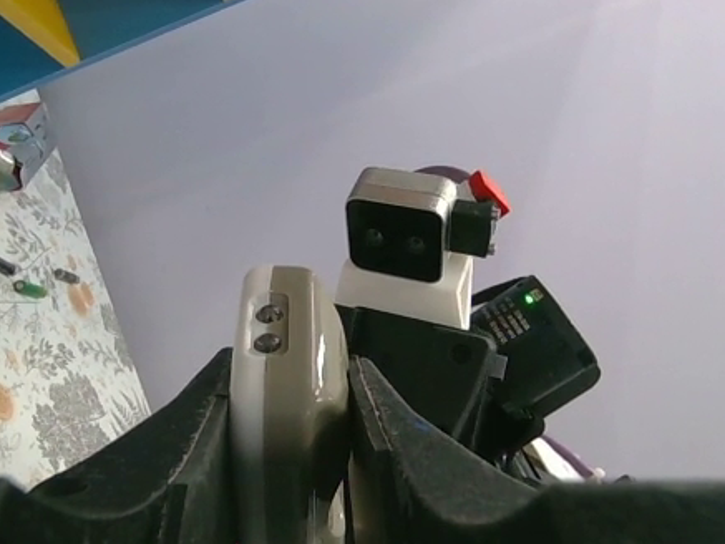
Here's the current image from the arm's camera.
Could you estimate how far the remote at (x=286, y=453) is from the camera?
roughly 10.5 centimetres
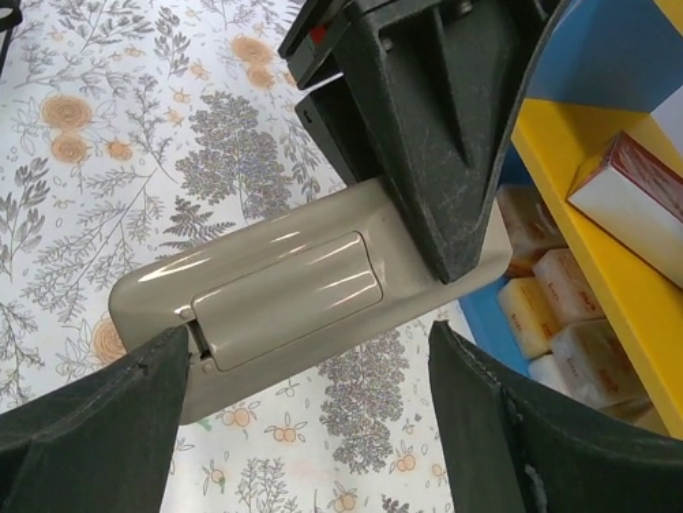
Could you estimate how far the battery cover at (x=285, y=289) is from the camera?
roughly 15.7 centimetres
